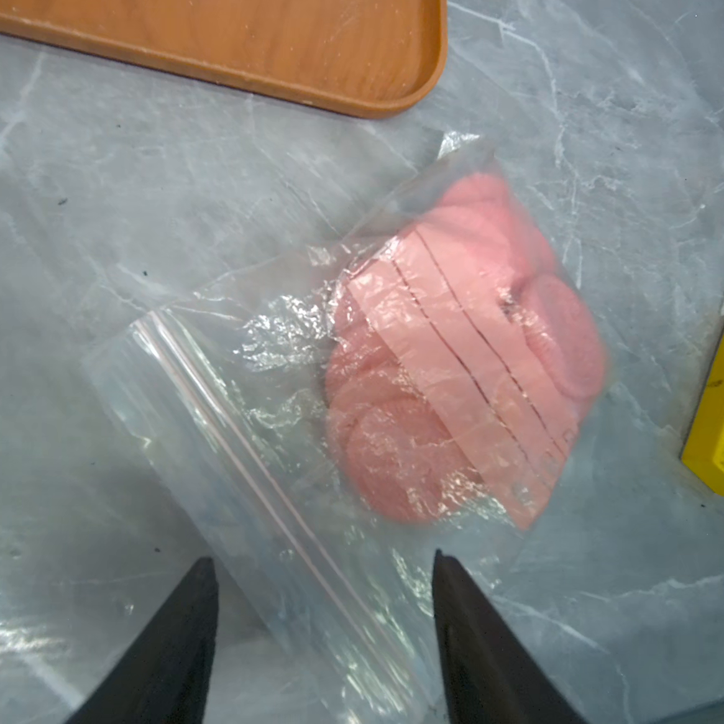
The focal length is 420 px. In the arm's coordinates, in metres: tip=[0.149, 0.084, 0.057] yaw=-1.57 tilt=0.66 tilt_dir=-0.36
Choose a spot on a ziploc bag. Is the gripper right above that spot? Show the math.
Ziploc bag: pixel (354, 401)
Where the gripper would land: (289, 523)
Offset right in the picture ≈ 0.015 m
Offset up in the picture ≈ 0.038 m
Picture right, in the arm's axes = (cos(yaw), sin(yaw)) = (cos(-1.57), sin(-1.57)) = (0.001, -1.000)
Picture up, in the arm's axes = (-sin(yaw), cos(yaw)) = (1.000, 0.001)
Move = offset right * picture right + offset up * picture up = 0.015 * (0.001, -1.000) + 0.038 * (1.000, 0.001) = (0.038, -0.015) m
Target = tip + move = (0.149, 0.084) + (0.038, -0.015) = (0.187, 0.069) m
Length of the move = sqrt(0.038^2 + (-0.015)^2) = 0.041 m
Lined up (within 0.02 m)? 0.041 >= 0.02, so no
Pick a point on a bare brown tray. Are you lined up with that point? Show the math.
Bare brown tray: pixel (337, 44)
Where the gripper would land: (289, 523)
Offset right in the picture ≈ 0.015 m
Offset up in the picture ≈ 0.173 m
Picture right, in the arm's axes = (cos(yaw), sin(yaw)) = (cos(-1.57), sin(-1.57)) = (0.001, -1.000)
Picture up, in the arm's axes = (-sin(yaw), cos(yaw)) = (1.000, 0.001)
Move = offset right * picture right + offset up * picture up = 0.015 * (0.001, -1.000) + 0.173 * (1.000, 0.001) = (0.173, -0.015) m
Target = tip + move = (0.149, 0.084) + (0.173, -0.015) = (0.322, 0.069) m
Length of the move = sqrt(0.173^2 + (-0.015)^2) = 0.174 m
Lined up (within 0.02 m)? 0.174 >= 0.02, so no
